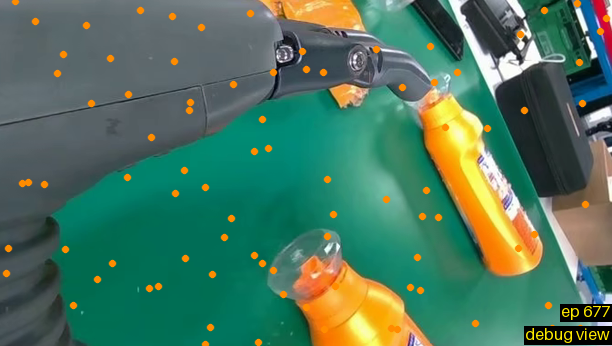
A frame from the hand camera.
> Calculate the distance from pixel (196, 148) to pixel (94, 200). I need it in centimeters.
8.3 cm
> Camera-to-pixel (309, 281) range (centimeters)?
28.1 cm
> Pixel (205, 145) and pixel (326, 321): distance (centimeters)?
16.1 cm
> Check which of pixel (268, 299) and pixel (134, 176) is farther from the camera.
pixel (268, 299)
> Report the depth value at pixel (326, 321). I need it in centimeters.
28.9 cm
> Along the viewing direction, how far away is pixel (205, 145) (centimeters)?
30.5 cm
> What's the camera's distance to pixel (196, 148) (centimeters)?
29.9 cm
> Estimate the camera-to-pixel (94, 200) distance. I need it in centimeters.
24.0 cm
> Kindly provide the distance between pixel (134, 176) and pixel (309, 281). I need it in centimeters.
13.9 cm
